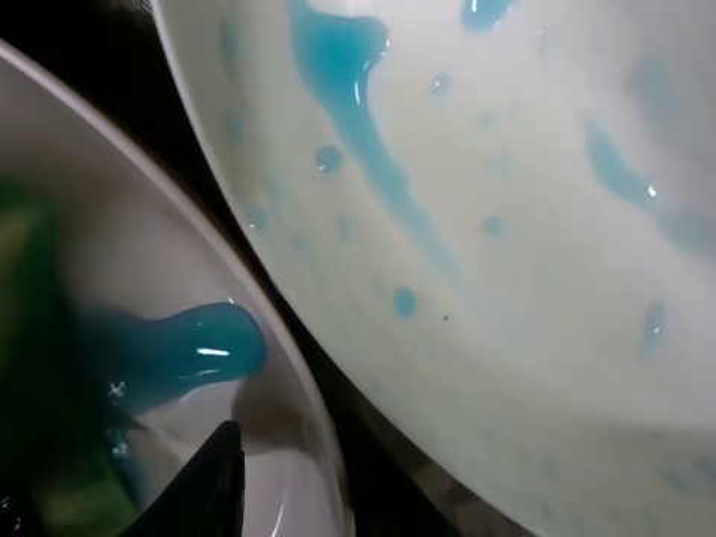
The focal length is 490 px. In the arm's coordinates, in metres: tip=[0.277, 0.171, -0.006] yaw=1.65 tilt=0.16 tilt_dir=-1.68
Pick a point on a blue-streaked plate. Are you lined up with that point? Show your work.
Blue-streaked plate: at (537, 224)
Spot straight below the gripper: (295, 434)
Gap right in the picture: about 0.039 m
Gap up in the picture: about 0.045 m
Picture right, in the arm's axes = (cos(yaw), sin(yaw)) = (cos(1.65), sin(1.65)) = (-0.079, 0.997)
Picture up, in the arm's axes = (-sin(yaw), cos(yaw)) = (-0.997, -0.079)
Move = gap right * picture right + gap up * picture up = 0.039 * (-0.079, 0.997) + 0.045 * (-0.997, -0.079) = (-0.048, 0.035) m
Target = tip + move = (0.277, 0.171) + (-0.048, 0.035) = (0.229, 0.206) m
Distance to move = sqrt((-0.048)^2 + 0.035^2) = 0.059 m
Lined up (within 0.02 m)? 0.059 >= 0.02, so no
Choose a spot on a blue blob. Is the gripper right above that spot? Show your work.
Blue blob: at (187, 346)
Spot straight below the gripper: (295, 434)
Gap right in the picture: about -0.023 m
Gap up in the picture: about 0.016 m
Picture right, in the arm's axes = (cos(yaw), sin(yaw)) = (cos(1.65), sin(1.65)) = (-0.079, 0.997)
Picture up, in the arm's axes = (-sin(yaw), cos(yaw)) = (-0.997, -0.079)
Move = gap right * picture right + gap up * picture up = -0.023 * (-0.079, 0.997) + 0.016 * (-0.997, -0.079) = (-0.014, -0.024) m
Target = tip + move = (0.277, 0.171) + (-0.014, -0.024) = (0.263, 0.147) m
Distance to move = sqrt((-0.014)^2 + (-0.024)^2) = 0.028 m
Lined up (within 0.02 m)? 0.028 >= 0.02, so no
